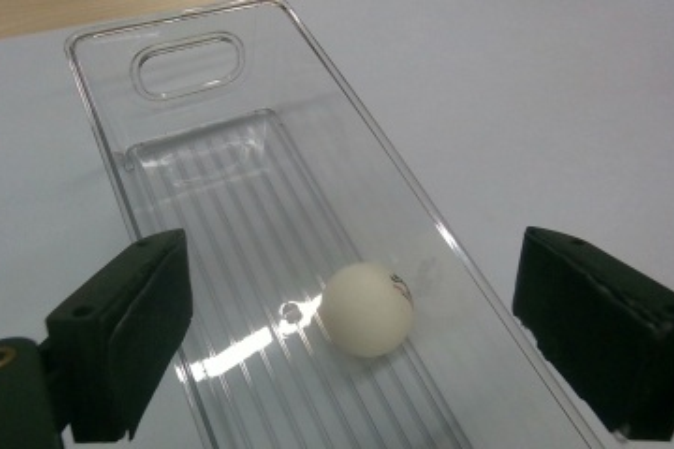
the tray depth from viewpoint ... 9 inches.
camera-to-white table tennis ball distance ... 6 inches.
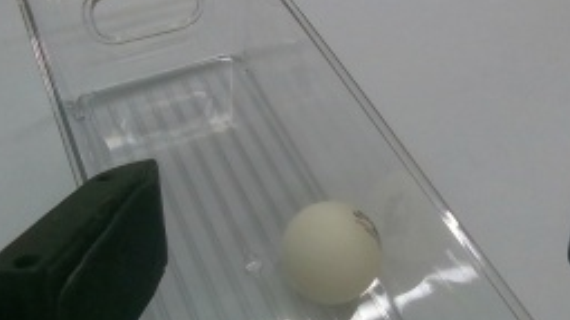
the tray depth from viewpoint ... 11 inches.
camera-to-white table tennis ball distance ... 7 inches.
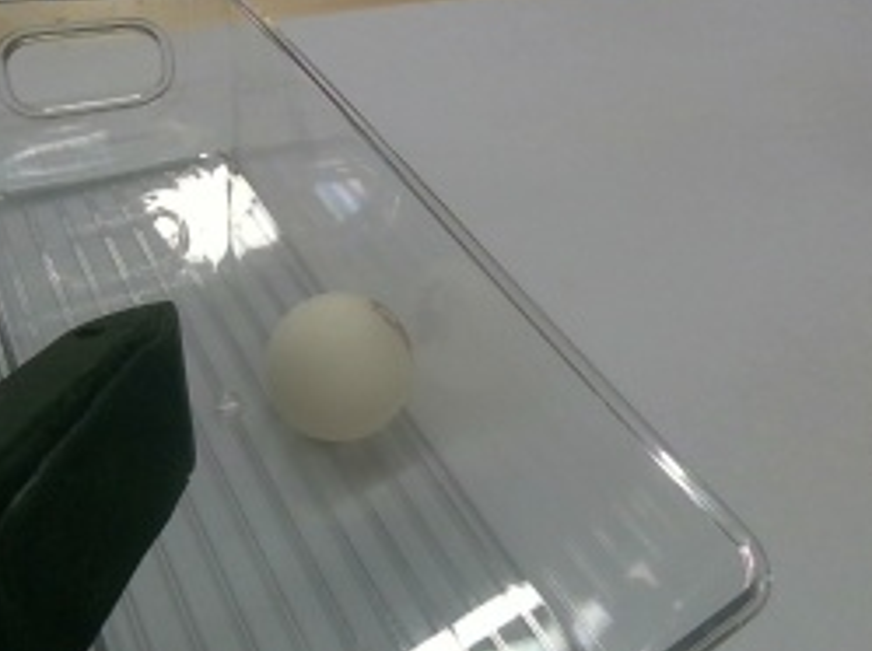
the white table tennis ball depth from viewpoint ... 8 inches.
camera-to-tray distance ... 8 inches.
